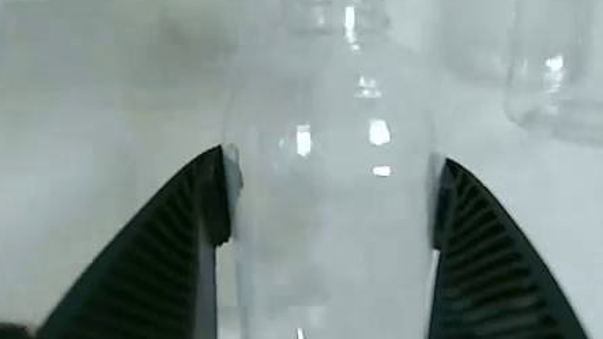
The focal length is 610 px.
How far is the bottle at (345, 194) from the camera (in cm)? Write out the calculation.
Actual span ≈ 4.4 cm
Edge pixels: (230, 194), (433, 194)
Apparent span = 433 - 230 = 203 px
Depth = focal length * actual span / apparent span = 610 * 4.4 / 203 = 13.2 cm
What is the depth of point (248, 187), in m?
0.133
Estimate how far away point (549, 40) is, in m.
0.167
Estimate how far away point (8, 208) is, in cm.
14.7
